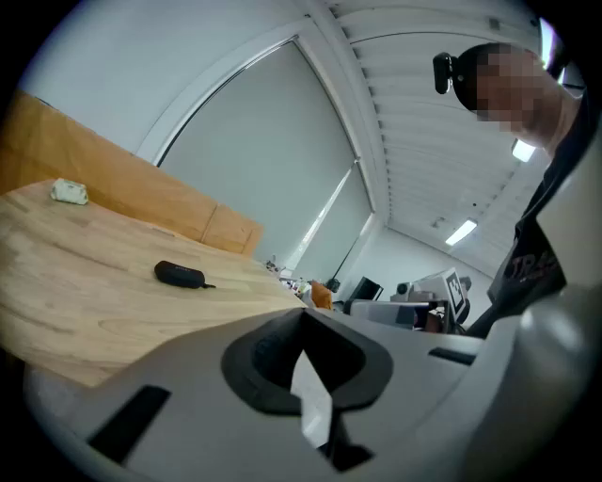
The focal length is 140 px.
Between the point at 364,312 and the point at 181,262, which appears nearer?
the point at 364,312

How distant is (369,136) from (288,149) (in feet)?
4.476

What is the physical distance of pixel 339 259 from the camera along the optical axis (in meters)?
2.838

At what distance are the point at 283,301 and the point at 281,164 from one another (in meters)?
1.135

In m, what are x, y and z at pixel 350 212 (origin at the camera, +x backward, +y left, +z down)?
(-2.452, -0.873, -0.466)

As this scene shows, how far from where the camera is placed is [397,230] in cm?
347.6

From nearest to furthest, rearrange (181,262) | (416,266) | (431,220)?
(181,262) → (431,220) → (416,266)

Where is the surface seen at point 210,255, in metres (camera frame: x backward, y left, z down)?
(-0.673, 0.485, 0.092)

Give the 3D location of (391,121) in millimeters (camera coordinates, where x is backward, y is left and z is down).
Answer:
(-1369, -1189, -1540)

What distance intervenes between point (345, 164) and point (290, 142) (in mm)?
1058

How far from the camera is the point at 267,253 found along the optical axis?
5.014 ft

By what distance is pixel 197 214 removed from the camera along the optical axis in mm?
684

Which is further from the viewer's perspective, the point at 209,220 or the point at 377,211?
the point at 377,211

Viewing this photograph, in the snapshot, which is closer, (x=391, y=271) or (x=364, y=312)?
(x=364, y=312)

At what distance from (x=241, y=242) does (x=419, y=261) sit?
4095 millimetres

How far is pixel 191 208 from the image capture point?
65.1cm

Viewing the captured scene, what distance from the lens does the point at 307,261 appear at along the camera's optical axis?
2.064 metres

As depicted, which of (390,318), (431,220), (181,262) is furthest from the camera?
(431,220)

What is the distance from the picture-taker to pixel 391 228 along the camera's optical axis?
11.717ft

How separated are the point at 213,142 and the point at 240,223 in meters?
0.578

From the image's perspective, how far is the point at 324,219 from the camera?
1.977 metres

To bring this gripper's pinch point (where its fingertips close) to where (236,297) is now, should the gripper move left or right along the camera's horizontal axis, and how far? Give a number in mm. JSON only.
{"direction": "left", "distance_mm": 258}

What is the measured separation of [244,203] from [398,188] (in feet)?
9.517

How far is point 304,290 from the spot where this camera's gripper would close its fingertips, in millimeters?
1855

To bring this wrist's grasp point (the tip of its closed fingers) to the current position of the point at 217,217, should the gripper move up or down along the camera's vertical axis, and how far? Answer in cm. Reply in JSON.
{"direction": "up", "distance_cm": 17.7}

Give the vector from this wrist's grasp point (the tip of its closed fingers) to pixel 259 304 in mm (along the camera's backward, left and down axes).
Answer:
(-423, 181, 217)

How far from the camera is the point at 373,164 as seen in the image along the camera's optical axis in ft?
7.012
